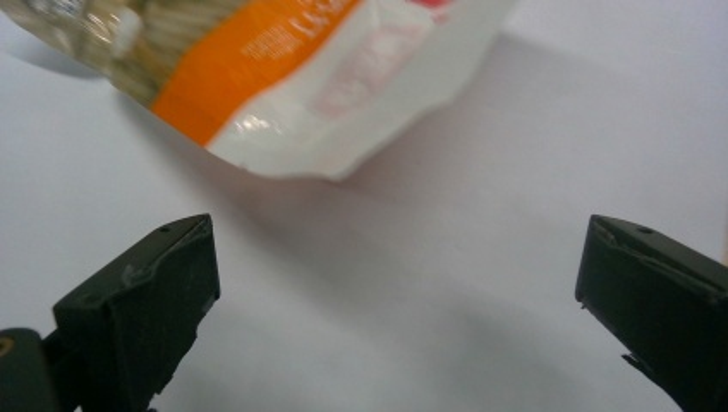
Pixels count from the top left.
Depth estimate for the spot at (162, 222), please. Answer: About 14cm.
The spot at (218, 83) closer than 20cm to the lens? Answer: Yes.
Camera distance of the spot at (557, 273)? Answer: About 14cm.
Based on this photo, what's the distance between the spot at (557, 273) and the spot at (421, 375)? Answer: About 6cm.
